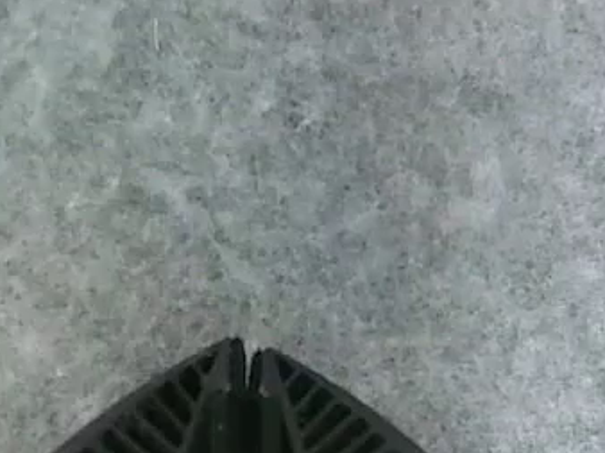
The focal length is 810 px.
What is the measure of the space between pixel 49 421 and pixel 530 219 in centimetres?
9.6

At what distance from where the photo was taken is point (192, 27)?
14.2 cm

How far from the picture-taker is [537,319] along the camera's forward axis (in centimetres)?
15.9

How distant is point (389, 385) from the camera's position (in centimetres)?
14.9

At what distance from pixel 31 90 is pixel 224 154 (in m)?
0.03

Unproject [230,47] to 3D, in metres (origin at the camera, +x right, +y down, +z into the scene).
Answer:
(-0.013, -0.032, 0.144)

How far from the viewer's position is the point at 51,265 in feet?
0.43

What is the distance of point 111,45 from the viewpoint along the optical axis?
0.14 meters

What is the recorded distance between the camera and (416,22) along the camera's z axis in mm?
156

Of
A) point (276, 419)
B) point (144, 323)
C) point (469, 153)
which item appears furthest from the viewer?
point (469, 153)

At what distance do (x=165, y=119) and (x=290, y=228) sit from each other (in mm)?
29

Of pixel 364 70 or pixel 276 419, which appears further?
pixel 364 70

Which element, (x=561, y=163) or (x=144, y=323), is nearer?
(x=144, y=323)

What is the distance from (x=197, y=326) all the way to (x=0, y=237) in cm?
3.5

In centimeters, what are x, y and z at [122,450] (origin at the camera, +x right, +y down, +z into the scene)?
(-2.3, 2.9, 10.4)

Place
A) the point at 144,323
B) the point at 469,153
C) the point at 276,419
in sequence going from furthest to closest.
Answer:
the point at 469,153 > the point at 144,323 > the point at 276,419

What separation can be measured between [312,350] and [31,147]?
5.9 cm

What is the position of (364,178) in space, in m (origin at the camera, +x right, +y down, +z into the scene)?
(0.011, -0.009, 0.150)

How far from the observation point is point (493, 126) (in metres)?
0.16

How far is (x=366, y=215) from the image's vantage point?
0.15 meters

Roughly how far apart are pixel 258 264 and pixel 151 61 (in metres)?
0.04

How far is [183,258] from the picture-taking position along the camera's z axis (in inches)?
5.45
